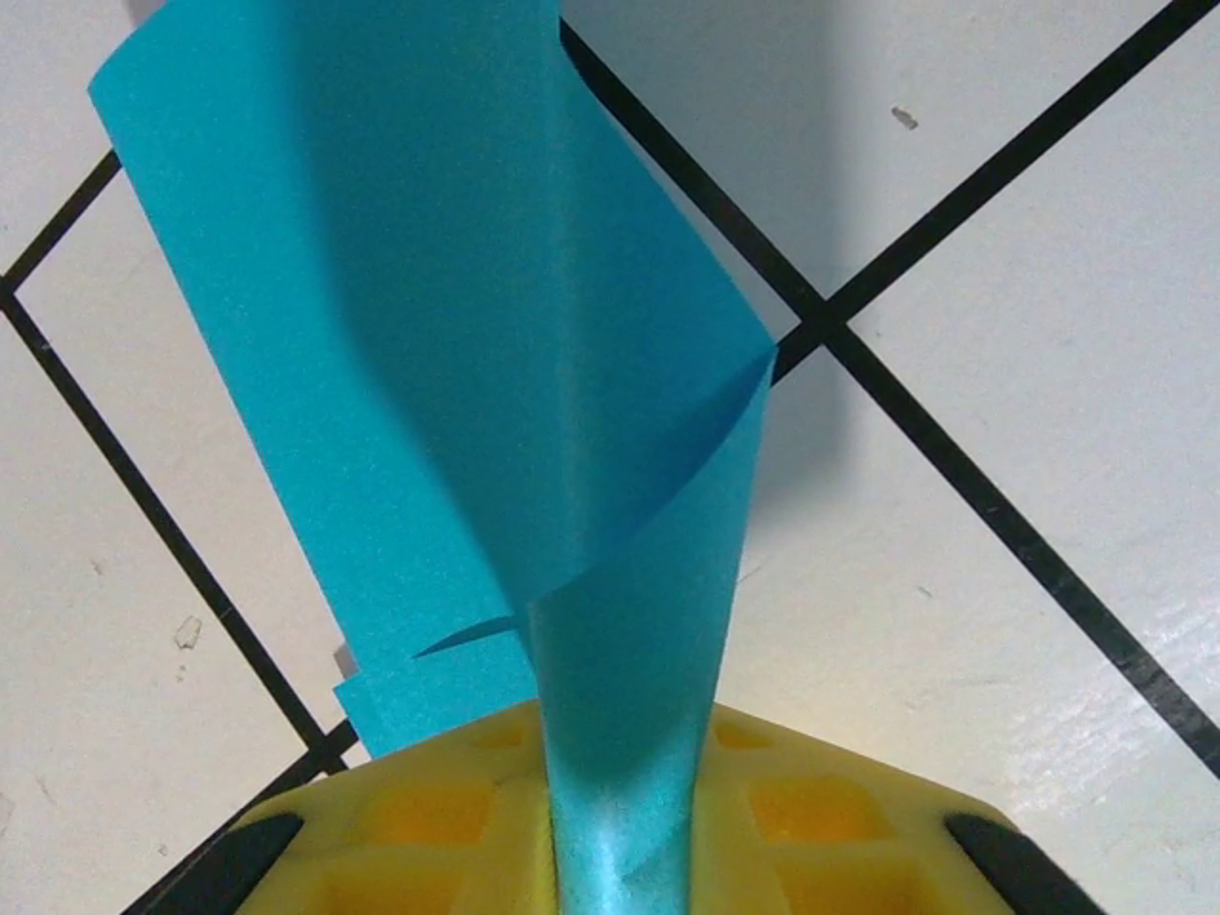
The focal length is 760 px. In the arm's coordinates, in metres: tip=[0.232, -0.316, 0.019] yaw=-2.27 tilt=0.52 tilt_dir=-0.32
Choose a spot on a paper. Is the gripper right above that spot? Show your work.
Paper: pixel (477, 344)
Spot straight below the gripper: (617, 736)
Offset right in the picture ≈ -0.022 m
Offset up in the picture ≈ 0.051 m
Picture right, in the arm's axes = (cos(yaw), sin(yaw)) = (cos(-2.27), sin(-2.27)) = (-0.644, -0.765)
Picture up, in the arm's axes = (-sin(yaw), cos(yaw)) = (0.765, -0.644)
Move = offset right * picture right + offset up * picture up = -0.022 * (-0.644, -0.765) + 0.051 * (0.765, -0.644) = (0.053, -0.016) m
Target = tip + move = (0.232, -0.316) + (0.053, -0.016) = (0.285, -0.332) m
Distance to move = sqrt(0.053^2 + (-0.016)^2) = 0.055 m
Lined up (within 0.02 m)? 0.055 >= 0.02, so no
